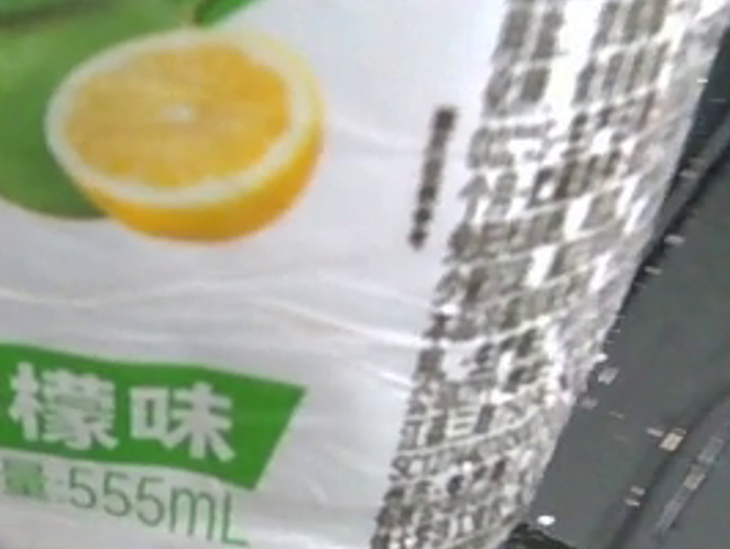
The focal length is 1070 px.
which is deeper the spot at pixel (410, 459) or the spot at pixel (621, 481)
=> spot at pixel (621, 481)
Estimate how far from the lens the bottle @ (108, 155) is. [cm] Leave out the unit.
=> 6.1
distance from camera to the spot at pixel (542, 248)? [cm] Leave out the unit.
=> 7.0
